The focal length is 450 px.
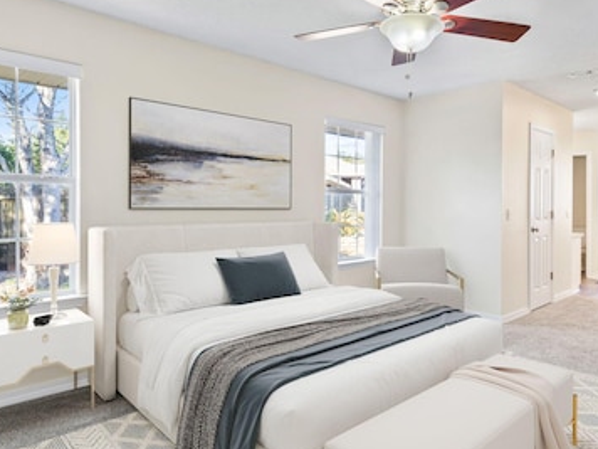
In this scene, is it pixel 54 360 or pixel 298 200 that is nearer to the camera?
pixel 54 360

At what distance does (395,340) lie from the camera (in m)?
2.47

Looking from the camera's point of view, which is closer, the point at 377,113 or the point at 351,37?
the point at 351,37

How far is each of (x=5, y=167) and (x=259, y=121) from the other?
2.02 m

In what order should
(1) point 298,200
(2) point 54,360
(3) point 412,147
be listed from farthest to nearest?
(3) point 412,147 > (1) point 298,200 > (2) point 54,360

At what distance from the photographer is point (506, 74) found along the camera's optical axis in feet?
14.5

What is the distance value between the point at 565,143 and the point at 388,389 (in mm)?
5314

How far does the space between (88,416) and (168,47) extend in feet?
8.92

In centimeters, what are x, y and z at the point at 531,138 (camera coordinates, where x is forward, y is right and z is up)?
(512, 282, 104)

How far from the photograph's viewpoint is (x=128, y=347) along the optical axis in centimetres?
313

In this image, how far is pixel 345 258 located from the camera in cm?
531

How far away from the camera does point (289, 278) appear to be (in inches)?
139

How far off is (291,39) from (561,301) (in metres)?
4.94

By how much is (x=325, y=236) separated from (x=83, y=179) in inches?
84.5

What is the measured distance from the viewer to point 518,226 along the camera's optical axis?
502 centimetres

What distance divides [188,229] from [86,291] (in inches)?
32.6

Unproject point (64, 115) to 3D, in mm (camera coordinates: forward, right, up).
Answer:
(3331, -1659, 795)

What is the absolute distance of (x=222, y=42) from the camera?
12.4 ft

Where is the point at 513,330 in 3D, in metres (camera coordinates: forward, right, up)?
(4.56, 2.25, -1.09)

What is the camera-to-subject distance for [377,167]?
18.2ft

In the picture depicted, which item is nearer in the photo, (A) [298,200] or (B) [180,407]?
(B) [180,407]

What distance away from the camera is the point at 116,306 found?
10.7 ft

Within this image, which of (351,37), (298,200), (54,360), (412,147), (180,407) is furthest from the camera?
(412,147)
